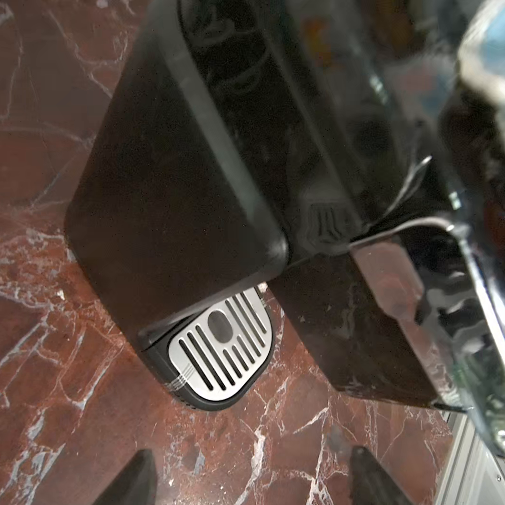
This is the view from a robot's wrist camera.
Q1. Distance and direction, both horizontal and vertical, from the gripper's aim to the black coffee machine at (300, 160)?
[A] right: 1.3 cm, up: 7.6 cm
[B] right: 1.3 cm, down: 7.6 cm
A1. [A] right: 1.3 cm, up: 7.6 cm

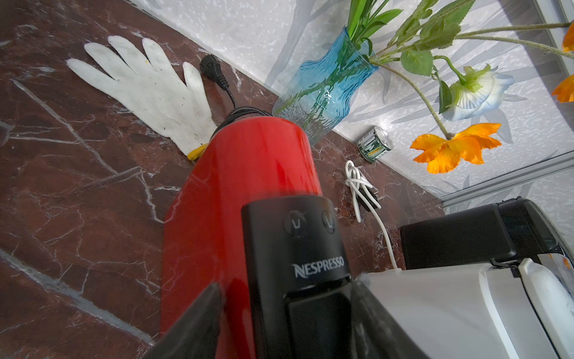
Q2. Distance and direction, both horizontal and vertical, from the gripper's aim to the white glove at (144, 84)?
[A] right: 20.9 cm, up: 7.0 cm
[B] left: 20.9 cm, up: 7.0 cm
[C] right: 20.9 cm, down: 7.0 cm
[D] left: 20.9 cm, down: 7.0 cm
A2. [B] left: 20.9 cm, up: 7.0 cm

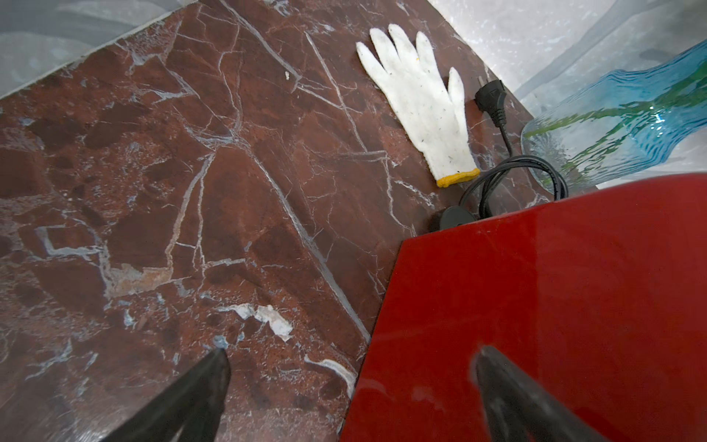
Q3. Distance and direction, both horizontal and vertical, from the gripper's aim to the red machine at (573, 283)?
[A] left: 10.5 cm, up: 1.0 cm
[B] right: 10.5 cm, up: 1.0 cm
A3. [B] right: 10.5 cm, up: 1.0 cm

